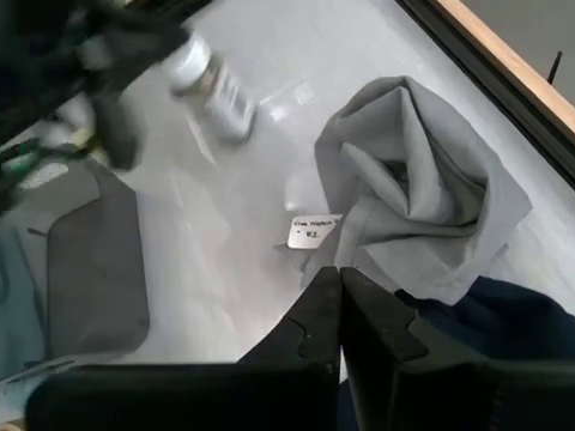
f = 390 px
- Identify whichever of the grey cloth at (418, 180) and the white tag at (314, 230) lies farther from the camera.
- the white tag
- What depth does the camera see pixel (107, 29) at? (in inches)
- 10 in
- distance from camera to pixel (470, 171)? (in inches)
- 9 in
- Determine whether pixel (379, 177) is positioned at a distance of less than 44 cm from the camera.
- yes
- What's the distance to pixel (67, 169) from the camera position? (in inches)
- 16 in
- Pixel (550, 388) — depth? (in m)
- 0.03 m
